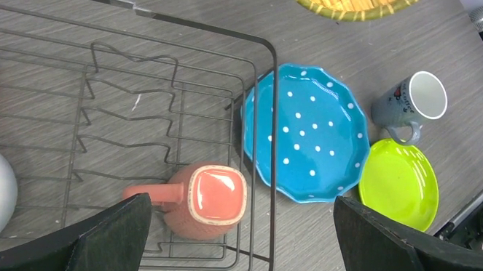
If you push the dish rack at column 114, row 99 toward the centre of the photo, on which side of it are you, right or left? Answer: left
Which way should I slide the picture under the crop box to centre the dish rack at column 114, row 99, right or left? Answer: right
